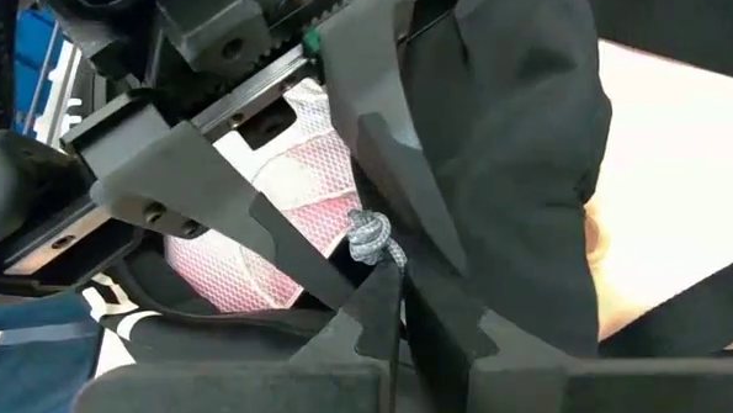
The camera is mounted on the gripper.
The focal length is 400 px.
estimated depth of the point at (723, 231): 7.5 inches
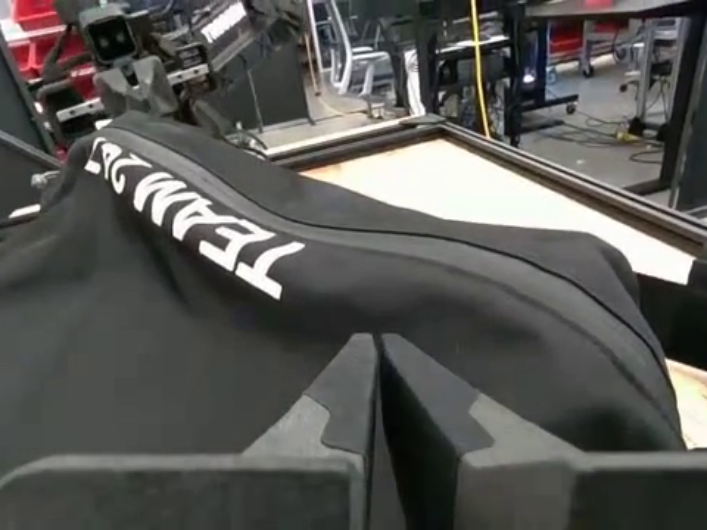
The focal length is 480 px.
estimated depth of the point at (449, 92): 100.1 inches
